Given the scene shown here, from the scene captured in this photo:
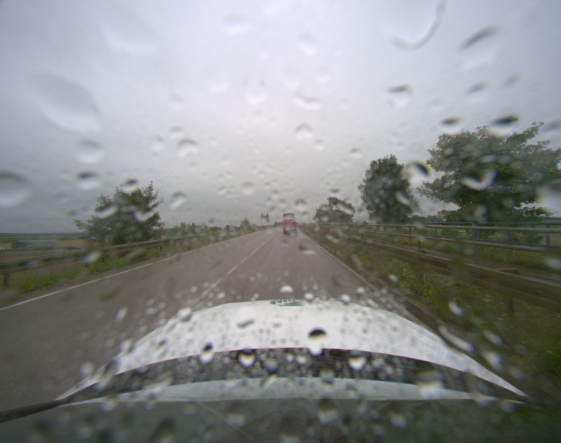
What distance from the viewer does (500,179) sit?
26.9 ft

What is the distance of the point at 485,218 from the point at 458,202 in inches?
49.9

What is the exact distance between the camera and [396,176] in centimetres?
1886

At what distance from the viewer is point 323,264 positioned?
7.34 metres

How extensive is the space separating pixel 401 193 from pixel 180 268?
18.9 meters

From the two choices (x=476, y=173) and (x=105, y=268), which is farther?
(x=476, y=173)

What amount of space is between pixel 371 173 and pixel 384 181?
221 centimetres

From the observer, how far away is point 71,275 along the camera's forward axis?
245 inches

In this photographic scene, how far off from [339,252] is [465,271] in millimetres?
6282

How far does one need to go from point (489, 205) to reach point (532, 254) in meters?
4.99

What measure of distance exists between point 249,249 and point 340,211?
28.6 metres

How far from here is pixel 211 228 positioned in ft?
87.9

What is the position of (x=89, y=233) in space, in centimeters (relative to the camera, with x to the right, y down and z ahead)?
(-1214, 84, 1306)

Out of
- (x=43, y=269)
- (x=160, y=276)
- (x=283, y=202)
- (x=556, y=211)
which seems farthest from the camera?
(x=283, y=202)

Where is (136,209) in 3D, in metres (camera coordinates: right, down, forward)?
(-10.71, -0.78, 15.16)

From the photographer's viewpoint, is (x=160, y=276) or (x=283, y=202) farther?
(x=283, y=202)

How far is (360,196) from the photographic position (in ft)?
70.1

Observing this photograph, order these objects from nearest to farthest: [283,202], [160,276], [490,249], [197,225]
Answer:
[160,276]
[490,249]
[197,225]
[283,202]

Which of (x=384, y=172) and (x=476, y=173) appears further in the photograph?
(x=384, y=172)

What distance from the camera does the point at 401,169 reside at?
18326mm

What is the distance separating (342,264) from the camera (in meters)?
7.24

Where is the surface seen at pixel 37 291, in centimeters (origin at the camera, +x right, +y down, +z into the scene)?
(-594, 168, 505)

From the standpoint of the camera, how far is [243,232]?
1188 inches
